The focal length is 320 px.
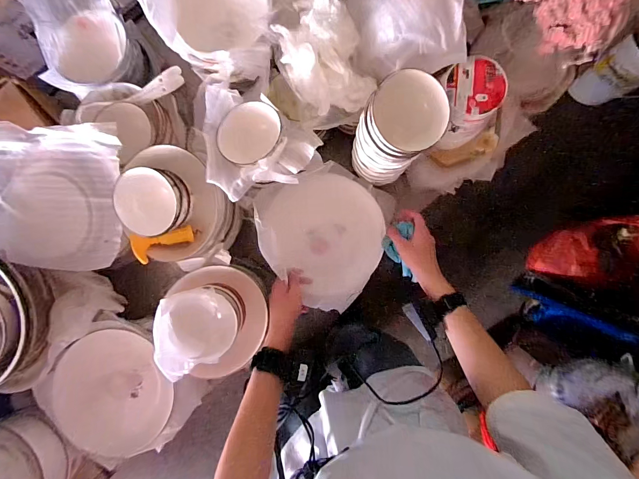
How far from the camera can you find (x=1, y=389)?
64.9 cm

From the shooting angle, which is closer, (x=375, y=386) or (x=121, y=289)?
(x=375, y=386)

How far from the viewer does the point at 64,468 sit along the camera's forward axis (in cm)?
67.6

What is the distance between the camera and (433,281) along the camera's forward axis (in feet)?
1.771

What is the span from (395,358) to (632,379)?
2.399ft

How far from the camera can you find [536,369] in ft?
3.342

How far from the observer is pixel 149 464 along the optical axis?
68.52 inches

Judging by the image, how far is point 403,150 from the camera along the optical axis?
0.506 metres

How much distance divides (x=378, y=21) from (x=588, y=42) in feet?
1.148

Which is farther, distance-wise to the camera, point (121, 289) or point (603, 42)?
point (121, 289)

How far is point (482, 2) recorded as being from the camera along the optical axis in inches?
24.62

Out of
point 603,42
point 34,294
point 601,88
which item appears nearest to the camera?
point 603,42

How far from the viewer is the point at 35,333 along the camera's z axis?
612 mm

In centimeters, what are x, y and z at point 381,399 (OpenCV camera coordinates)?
(11.0, 28.4, 56.9)

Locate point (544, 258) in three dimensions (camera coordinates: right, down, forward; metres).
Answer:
(1.016, 0.086, 1.444)

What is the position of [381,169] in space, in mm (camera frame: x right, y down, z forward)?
(113, -127, 584)

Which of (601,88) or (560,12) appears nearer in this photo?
(560,12)

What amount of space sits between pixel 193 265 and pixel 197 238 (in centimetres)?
5.6

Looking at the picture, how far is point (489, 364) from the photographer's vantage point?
47.5 cm

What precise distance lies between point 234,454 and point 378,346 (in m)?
0.417

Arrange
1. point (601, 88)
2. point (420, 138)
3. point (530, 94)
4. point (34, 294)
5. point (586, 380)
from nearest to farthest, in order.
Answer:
1. point (420, 138)
2. point (34, 294)
3. point (530, 94)
4. point (586, 380)
5. point (601, 88)

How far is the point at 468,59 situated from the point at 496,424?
568 mm

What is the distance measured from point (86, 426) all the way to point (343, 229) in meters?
0.693
